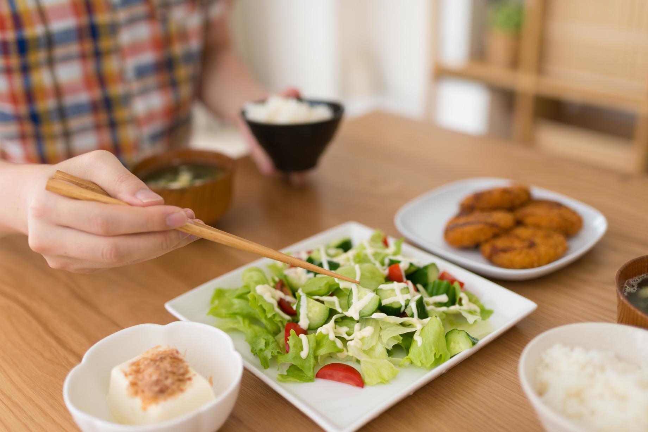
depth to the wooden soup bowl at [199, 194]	0.822 m.
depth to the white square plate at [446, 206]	0.894 m.
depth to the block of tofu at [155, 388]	0.588 m.
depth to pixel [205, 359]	0.638 m.
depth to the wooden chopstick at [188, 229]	0.640 m.
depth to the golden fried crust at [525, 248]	0.774 m.
